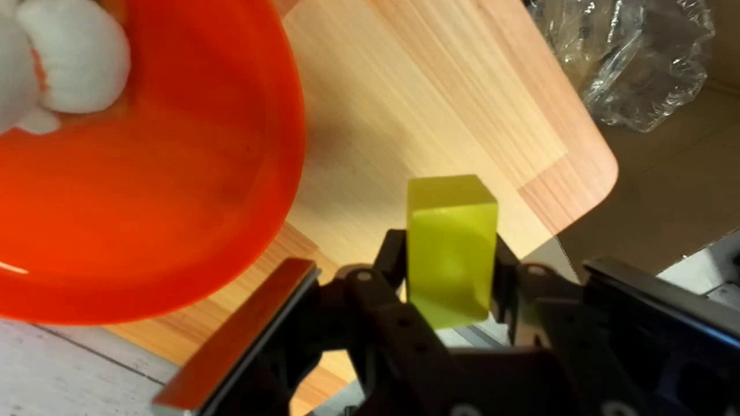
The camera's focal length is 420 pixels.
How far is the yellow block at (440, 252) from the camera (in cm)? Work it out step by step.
Actual span ≈ 2.9 cm
Endpoints: (407, 252), (495, 252)
Apparent span = 495 - 407 = 88 px
Distance = focal length * actual span / apparent span = 420 * 2.9 / 88 = 13.8 cm
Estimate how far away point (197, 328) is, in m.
0.217
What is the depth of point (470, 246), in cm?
13.6
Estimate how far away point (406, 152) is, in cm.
20.0
